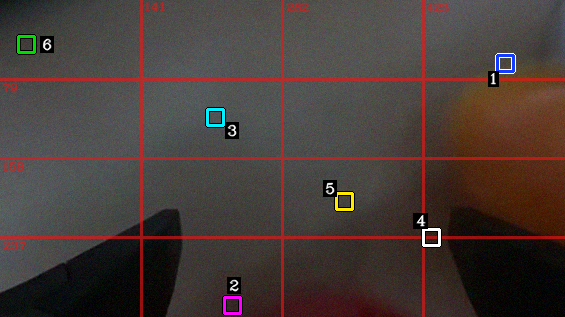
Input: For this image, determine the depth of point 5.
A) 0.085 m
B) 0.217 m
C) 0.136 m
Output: C
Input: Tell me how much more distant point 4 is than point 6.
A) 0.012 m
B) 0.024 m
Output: B
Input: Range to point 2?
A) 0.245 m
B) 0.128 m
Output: B
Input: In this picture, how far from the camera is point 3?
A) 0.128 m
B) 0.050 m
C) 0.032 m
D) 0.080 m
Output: A
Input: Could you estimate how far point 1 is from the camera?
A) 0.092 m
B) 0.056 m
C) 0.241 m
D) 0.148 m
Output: D
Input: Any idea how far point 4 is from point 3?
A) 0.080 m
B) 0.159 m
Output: A
